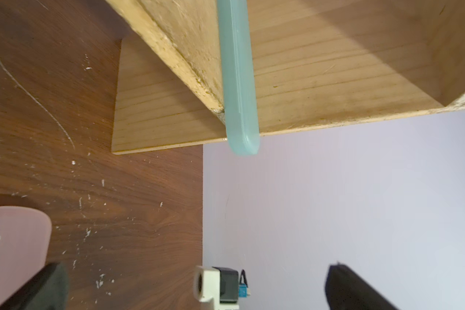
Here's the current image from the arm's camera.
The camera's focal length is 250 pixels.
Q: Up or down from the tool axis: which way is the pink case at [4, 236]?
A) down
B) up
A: A
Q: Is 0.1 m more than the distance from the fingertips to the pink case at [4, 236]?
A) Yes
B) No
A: B
